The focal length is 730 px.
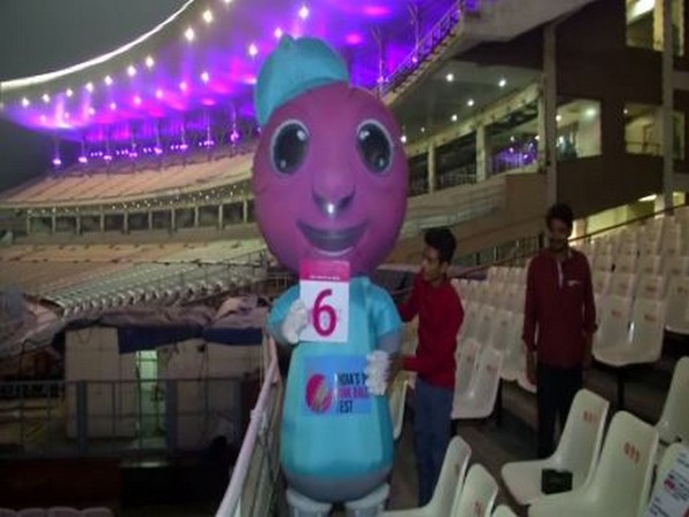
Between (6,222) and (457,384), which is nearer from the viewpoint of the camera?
(457,384)

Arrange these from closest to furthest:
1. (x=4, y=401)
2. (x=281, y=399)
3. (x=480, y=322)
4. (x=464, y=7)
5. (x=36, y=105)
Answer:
(x=281, y=399) < (x=480, y=322) < (x=4, y=401) < (x=464, y=7) < (x=36, y=105)

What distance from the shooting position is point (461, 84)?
2002 centimetres

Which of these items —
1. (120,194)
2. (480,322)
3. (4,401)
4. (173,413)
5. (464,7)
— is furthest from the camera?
(120,194)

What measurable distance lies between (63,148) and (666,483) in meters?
59.4

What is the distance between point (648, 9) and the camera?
70.7 feet

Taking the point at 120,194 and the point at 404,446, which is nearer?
the point at 404,446

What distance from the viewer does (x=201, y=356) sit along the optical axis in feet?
33.6

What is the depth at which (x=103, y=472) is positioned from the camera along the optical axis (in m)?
9.38

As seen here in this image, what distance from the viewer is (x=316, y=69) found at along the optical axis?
388cm

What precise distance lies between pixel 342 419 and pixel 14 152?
57.5 metres

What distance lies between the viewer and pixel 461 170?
25078mm

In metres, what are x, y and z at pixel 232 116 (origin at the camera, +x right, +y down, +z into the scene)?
(-6.60, -8.36, 43.25)

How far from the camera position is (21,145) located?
54781 millimetres

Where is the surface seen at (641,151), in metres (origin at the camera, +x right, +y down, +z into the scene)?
(8.36, -3.02, 20.66)

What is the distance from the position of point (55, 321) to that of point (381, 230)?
48.1 feet

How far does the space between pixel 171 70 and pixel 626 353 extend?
3896 cm

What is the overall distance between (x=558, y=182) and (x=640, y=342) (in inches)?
569

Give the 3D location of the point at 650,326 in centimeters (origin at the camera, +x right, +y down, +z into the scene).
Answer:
(212, 47, 507)

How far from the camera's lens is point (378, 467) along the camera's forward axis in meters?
3.50

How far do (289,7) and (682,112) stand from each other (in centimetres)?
1363

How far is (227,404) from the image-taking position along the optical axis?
32.4 ft

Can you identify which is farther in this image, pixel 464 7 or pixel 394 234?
pixel 464 7
